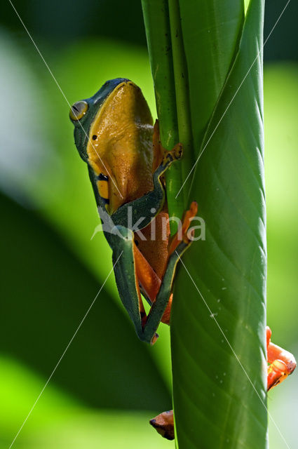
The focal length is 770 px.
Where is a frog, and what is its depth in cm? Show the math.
Location: (145, 207)
Edges: (97, 92), (173, 437)
Apparent size = sqrt((173 - 97)^2 + (437 - 92)^2) = 353 px
Actual size: about 9.3 cm
Distance = focal length * actual size / apparent size = 770 * 9.3 / 353 = 20.3 cm
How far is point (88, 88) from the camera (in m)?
0.254
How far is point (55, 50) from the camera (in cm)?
25.7
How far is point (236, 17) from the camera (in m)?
0.146
